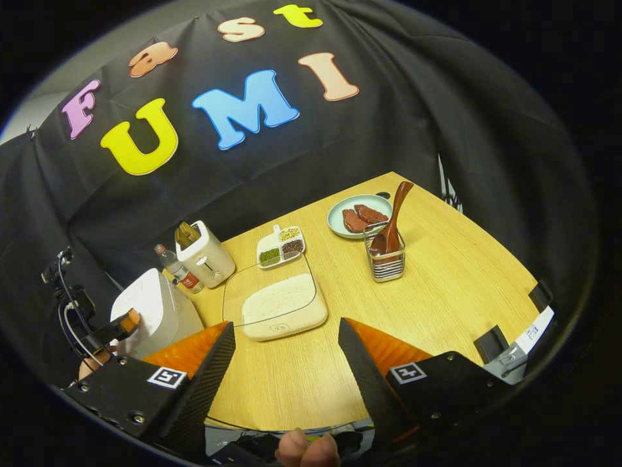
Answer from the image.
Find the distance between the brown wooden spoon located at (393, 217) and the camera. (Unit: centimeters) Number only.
39.5

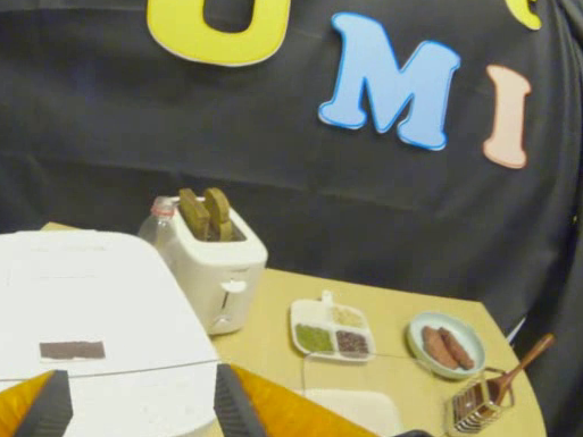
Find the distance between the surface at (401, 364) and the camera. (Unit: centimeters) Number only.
67.4

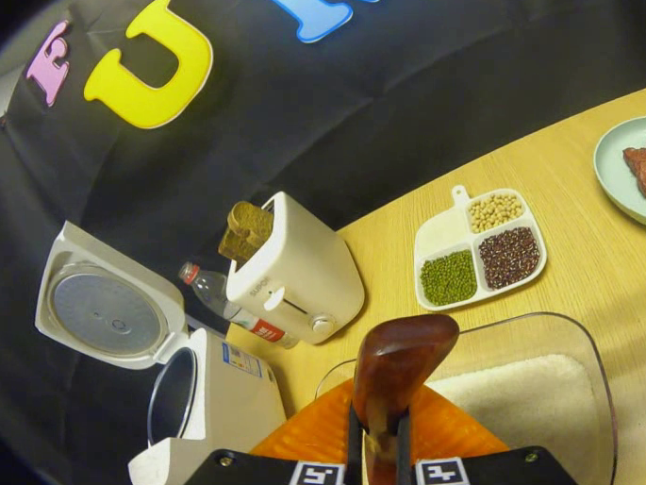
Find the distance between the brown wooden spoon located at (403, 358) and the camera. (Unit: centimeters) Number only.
6.8

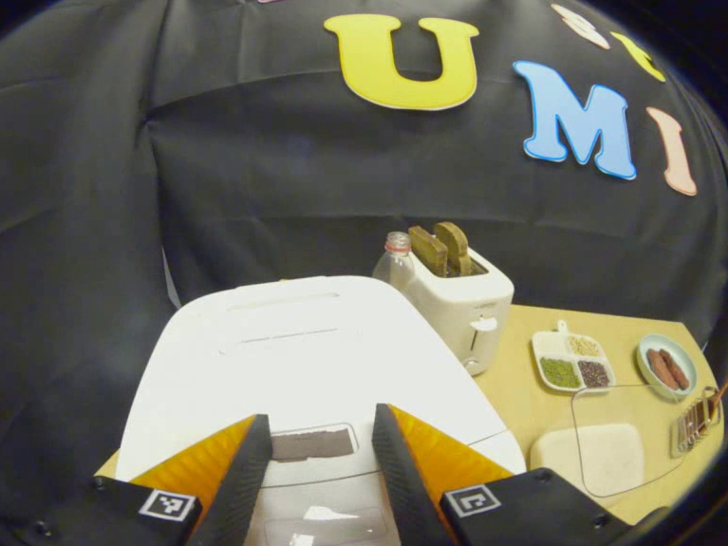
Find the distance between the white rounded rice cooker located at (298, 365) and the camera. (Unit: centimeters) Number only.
20.7

